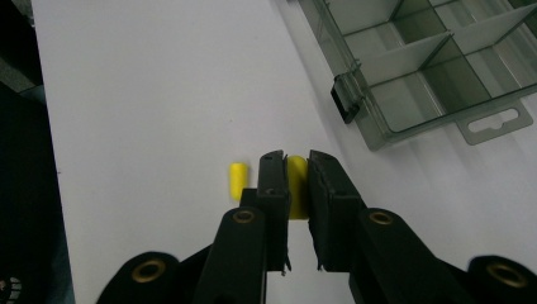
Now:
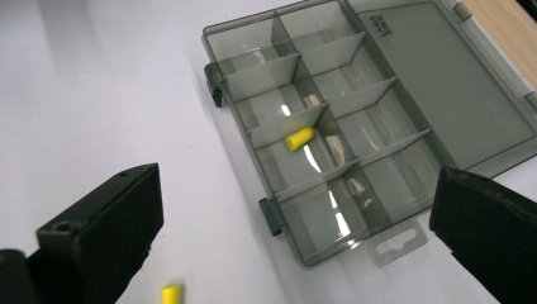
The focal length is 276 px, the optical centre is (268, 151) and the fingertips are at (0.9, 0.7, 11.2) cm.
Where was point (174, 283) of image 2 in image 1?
[241, 162]
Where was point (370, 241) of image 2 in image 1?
[464, 116]
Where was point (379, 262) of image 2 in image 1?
[472, 140]
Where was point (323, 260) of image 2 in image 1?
[412, 128]
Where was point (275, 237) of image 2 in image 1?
[346, 125]
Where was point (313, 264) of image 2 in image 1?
[399, 131]
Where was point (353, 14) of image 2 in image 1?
out of view
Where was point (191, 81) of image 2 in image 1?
out of view
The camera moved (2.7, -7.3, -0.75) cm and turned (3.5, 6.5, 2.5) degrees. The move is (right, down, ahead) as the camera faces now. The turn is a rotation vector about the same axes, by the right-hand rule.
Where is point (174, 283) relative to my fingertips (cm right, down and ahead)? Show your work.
Match in image 1: (241, 162)
Lens distortion: small
With the camera's turn undone = (241, 162) rotated by (-3.5, -6.5, -2.5) degrees = (210, 181)
Disparity in y = 181 − 283 = -102 px
Pixels from centre = 181 − 151 = 30 px
Depth = (focal length × move down − pixels from centre × move ahead) ÷ disparity = (276 × (-7.3) − 30 × (-0.75)) ÷ (-102) = (-2014.8 − (-22.5)) ÷ (-102) = -1992.3 ÷ (-102) = 19.5 cm
Right of the camera = (x − centre x) × depth ÷ focal length = (174 − 268) × 19.5 ÷ 276 = -6.6 cm
Down from the camera = (y − centre y) × depth ÷ focal length = (283 − 151) × 19.5 ÷ 276 = 9.3 cm
Offset = (right, down, depth) − fingertips = (-6.6, 9.3, 19.5) − (0.9, 0.7, 11.2) = (-7.5, 8.6, 8.3) cm
Between the fingers? no
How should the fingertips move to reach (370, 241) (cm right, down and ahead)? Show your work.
Match in image 1: (464, 116)
Lens distortion: small
With the camera's turn undone = (464, 116) rotated by (-3.5, -6.5, -2.5) degrees = (418, 128)
Disparity in y = 128 − 241 = -113 px
Pixels from centre = 128 − 151 = -23 px
Depth = (focal length × move down − pixels from centre × move ahead) ÷ disparity = (276 × (-7.3) − (-23) × (-0.75)) ÷ (-113) = (-2014.8 − 17.25) ÷ (-113) = -2032.05 ÷ (-113) = 18.0 cm
Right of the camera = (x − centre x) × depth ÷ focal length = (370 − 268) × 18.0 ÷ 276 = 6.7 cm
Down from the camera = (y − centre y) × depth ÷ focal length = (241 − 151) × 18.0 ÷ 276 = 5.9 cm
Offset = (right, down, depth) − fingertips = (6.7, 5.9, 18.0) − (0.9, 0.7, 11.2) = (5.8, 5.2, 6.8) cm
Between the fingers? no
